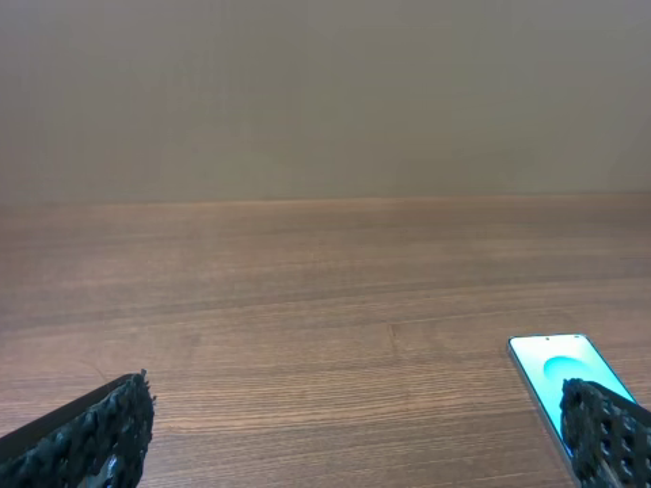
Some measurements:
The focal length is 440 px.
Along the approach direction, how far must the gripper still advance to reach the phone near (556, 358)? ~0.199 meters.
You're trying to reach the phone near (556, 358). Move left or right? Right.
